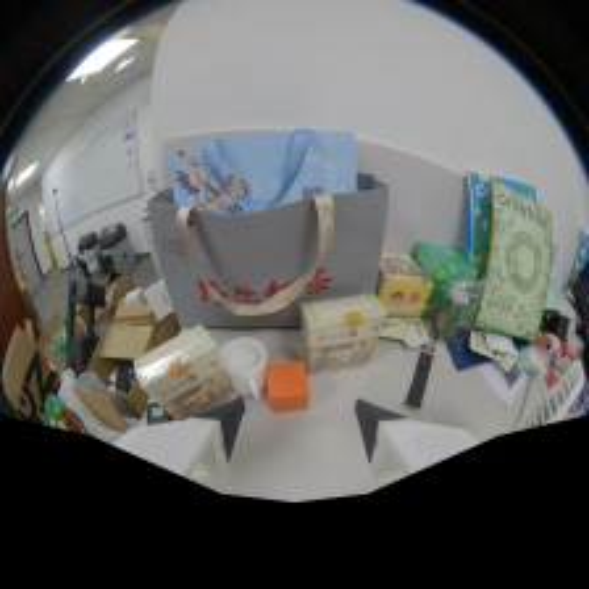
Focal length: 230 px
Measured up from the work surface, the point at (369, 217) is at 8.4in.
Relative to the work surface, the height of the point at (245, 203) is 8.7in.
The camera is 11.5in above the work surface.
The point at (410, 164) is 11.0in above the work surface.
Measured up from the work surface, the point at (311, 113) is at 14.2in.
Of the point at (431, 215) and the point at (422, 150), the point at (422, 150) is higher.
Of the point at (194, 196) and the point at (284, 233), the point at (194, 196) is higher.
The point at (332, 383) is 0.0in above the work surface.
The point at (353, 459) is 0.0in above the work surface.
